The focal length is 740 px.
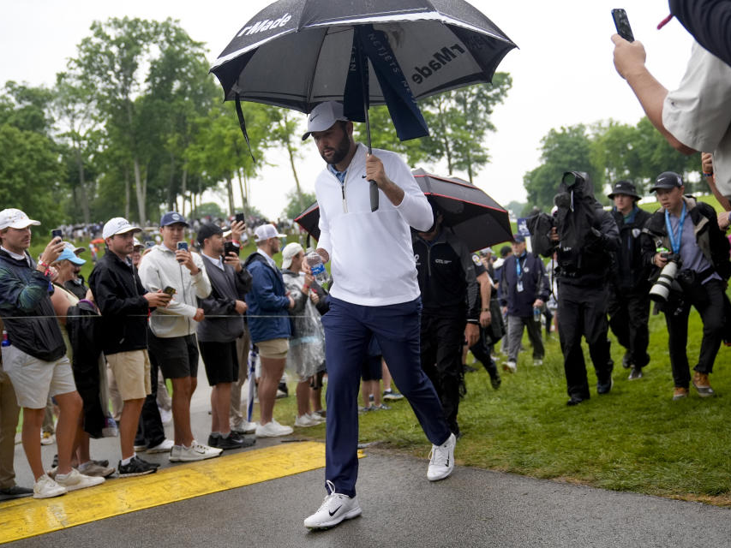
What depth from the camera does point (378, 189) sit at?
4.41m

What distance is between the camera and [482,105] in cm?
7197

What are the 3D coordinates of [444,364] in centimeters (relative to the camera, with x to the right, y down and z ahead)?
(71, 81, 663)

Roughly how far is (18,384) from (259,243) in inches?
147

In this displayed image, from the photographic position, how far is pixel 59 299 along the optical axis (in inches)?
271

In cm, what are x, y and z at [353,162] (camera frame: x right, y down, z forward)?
(-8, -70, 467)

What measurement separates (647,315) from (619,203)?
1466 millimetres

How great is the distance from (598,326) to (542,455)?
2.73m

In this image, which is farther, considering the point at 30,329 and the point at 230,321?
the point at 230,321

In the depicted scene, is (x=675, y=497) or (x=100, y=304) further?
(x=100, y=304)

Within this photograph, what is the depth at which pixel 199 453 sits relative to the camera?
7.21m

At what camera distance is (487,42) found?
5.07 metres

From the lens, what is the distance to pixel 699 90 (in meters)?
2.57

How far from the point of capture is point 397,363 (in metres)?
4.65

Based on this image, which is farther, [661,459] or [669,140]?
[661,459]

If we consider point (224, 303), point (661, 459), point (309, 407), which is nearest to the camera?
point (661, 459)

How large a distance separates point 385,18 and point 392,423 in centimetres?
464

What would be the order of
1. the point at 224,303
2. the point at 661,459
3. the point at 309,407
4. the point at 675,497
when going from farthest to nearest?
the point at 309,407, the point at 224,303, the point at 661,459, the point at 675,497

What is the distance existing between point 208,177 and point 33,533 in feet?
196

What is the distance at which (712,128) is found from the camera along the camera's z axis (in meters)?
2.63

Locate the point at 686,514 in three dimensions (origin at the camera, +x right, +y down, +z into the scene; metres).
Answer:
(1.60, 1.19, 3.66)

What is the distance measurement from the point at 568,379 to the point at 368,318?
149 inches

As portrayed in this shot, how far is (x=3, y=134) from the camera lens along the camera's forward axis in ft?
183
